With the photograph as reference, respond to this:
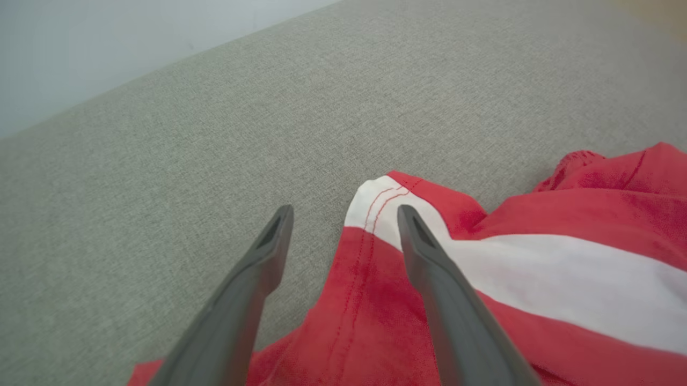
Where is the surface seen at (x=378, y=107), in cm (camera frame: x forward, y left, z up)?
(19.0, -2.7, 5.6)

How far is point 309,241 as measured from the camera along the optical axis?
134 millimetres

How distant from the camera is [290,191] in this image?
14.9cm

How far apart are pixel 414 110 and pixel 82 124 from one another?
243mm

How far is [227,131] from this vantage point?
0.175 meters

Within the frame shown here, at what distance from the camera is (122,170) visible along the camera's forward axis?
6.18 inches

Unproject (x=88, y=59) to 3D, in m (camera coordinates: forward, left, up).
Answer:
(0.296, 0.299, 0.149)

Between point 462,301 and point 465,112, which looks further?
point 465,112

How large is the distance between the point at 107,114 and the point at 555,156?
1.057 ft

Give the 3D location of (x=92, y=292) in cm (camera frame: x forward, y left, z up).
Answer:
(11.8, 11.7, -5.1)

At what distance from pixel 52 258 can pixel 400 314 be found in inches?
6.82

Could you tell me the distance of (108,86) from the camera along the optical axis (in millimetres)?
325

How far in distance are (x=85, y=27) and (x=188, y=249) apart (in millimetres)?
329

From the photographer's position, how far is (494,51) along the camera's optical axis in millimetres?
240

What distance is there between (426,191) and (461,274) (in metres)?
0.072

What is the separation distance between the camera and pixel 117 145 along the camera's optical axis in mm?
170

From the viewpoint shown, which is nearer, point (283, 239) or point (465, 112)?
point (283, 239)

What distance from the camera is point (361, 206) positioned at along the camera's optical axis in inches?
5.11

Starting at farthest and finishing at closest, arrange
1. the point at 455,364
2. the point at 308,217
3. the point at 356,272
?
the point at 308,217 → the point at 356,272 → the point at 455,364

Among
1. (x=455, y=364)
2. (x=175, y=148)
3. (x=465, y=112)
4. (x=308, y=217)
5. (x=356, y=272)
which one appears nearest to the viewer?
(x=455, y=364)

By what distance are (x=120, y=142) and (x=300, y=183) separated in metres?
0.127

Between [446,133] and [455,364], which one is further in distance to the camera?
[446,133]

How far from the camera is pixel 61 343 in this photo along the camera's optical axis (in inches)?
4.19
